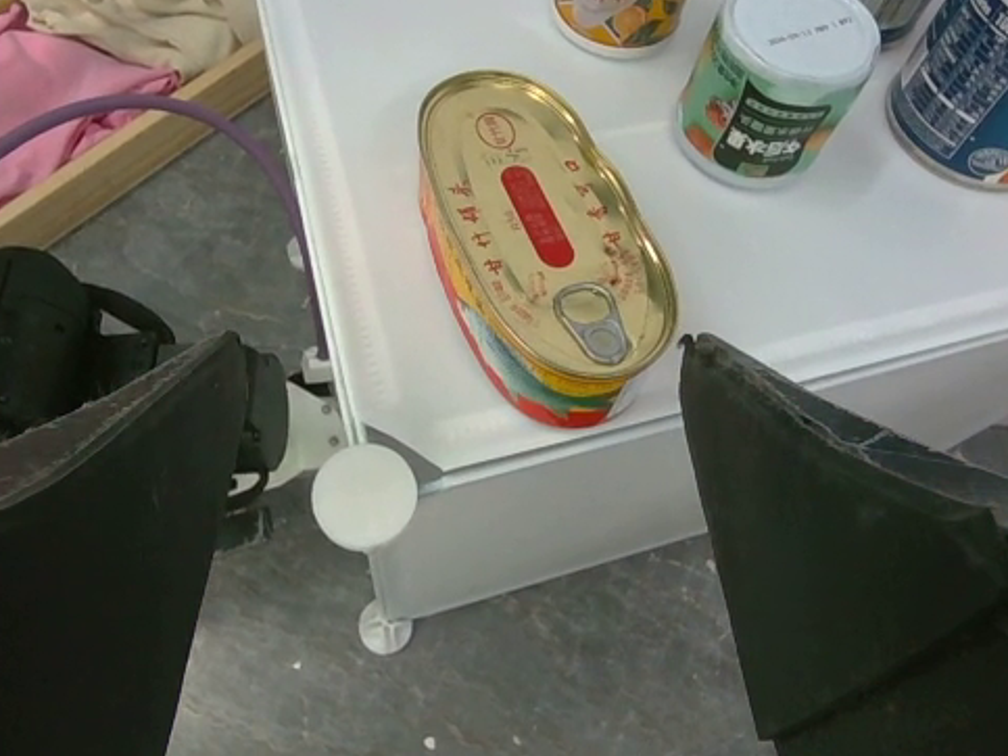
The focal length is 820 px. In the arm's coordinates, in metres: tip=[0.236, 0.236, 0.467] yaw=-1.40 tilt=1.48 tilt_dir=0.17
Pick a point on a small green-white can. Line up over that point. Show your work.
Small green-white can: pixel (792, 46)
Going straight down, the gripper lands at: (431, 683)
Error right in the picture ≈ 0.134 m
Error up in the picture ≈ 0.184 m
Picture right, in the arm's axes = (cos(yaw), sin(yaw)) = (cos(-1.40), sin(-1.40)) = (0.170, -0.985)
Picture up, in the arm's axes = (-sin(yaw), cos(yaw)) = (0.985, 0.170)
Move = error right * picture right + error up * picture up = 0.134 * (0.170, -0.985) + 0.184 * (0.985, 0.170) = (0.204, -0.101) m
Target = tip + move = (0.236, 0.236) + (0.204, -0.101) = (0.440, 0.135) m
Length of the move = sqrt(0.204^2 + (-0.101)^2) = 0.228 m
Already lined up (within 0.02 m)? 0.228 >= 0.02, so no
